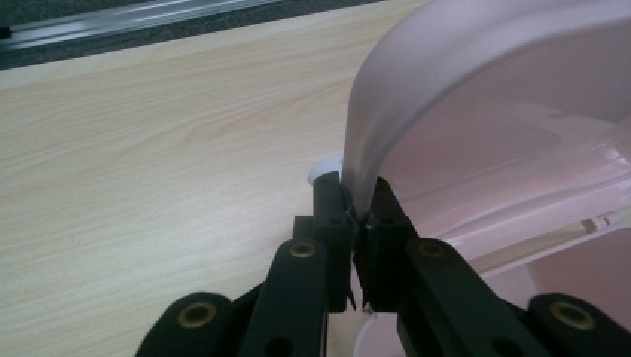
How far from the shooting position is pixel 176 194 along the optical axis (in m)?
0.30

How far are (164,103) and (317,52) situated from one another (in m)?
0.17

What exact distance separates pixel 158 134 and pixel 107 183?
0.210 feet

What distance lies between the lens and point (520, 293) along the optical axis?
320 mm

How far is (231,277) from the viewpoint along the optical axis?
0.964ft

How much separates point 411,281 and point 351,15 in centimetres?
36.5

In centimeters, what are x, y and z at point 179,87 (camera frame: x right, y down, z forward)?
(-13.8, -9.3, 32.6)

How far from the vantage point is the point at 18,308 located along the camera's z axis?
0.881 ft

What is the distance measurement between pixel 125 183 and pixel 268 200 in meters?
0.13

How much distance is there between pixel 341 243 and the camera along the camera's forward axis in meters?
0.08

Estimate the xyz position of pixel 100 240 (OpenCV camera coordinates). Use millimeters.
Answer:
(-193, 55, 287)

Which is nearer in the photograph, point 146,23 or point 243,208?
point 243,208

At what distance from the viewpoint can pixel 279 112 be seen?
334 mm

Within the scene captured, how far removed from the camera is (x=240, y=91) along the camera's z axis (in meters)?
0.33

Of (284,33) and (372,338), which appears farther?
(284,33)

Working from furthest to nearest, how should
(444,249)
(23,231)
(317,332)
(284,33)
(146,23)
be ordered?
1. (146,23)
2. (284,33)
3. (23,231)
4. (444,249)
5. (317,332)

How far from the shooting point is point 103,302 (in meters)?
0.28
